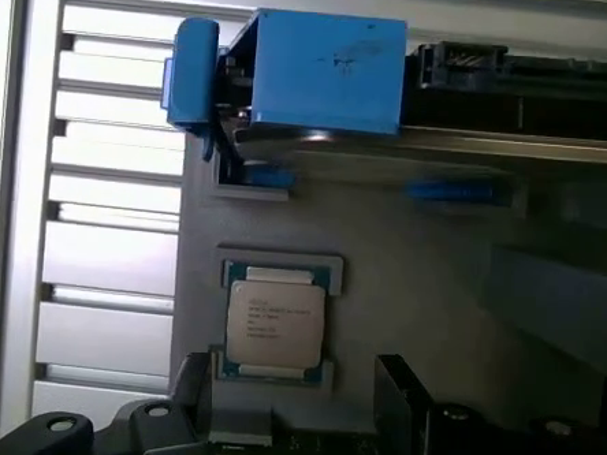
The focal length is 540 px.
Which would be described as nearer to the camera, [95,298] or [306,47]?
[306,47]

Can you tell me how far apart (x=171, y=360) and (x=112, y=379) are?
0.032 m

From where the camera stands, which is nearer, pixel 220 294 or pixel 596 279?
pixel 596 279

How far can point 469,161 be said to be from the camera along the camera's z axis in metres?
0.124

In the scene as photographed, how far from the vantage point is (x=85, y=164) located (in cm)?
24.2

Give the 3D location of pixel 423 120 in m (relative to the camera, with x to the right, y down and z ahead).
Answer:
(0.021, -0.019, 0.099)

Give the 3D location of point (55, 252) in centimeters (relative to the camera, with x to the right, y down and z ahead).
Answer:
(-11.7, 1.2, 24.3)

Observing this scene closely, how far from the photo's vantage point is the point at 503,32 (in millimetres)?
254

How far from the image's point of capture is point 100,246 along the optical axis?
245 millimetres

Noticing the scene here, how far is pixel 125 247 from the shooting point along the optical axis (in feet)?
0.807

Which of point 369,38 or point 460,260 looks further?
point 460,260

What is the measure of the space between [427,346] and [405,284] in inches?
1.21

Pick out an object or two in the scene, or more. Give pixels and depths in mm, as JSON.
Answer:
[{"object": "blue bracket", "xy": [312, 71], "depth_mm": 91}, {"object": "cpu", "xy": [276, 321], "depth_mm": 234}]

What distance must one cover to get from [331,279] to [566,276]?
0.091 meters

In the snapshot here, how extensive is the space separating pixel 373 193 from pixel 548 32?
0.110 metres

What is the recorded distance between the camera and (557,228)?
0.255m

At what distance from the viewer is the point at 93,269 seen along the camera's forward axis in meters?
0.246

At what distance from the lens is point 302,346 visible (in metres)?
0.236
